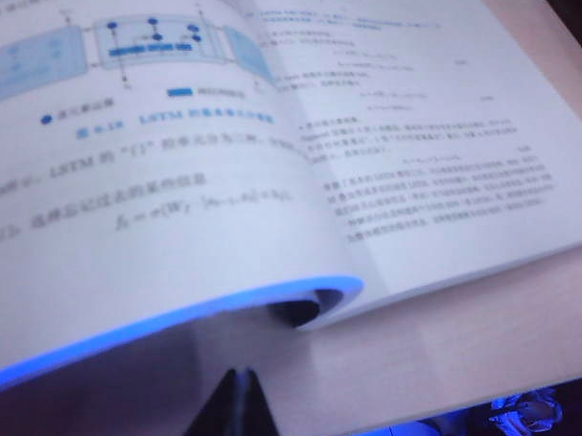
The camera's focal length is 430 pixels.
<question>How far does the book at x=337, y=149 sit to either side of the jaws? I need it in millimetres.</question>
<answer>30 mm to the right</answer>
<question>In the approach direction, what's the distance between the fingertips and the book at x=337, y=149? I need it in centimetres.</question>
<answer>~10.1 cm</answer>
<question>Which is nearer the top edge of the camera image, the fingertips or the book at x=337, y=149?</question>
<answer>the book at x=337, y=149</answer>
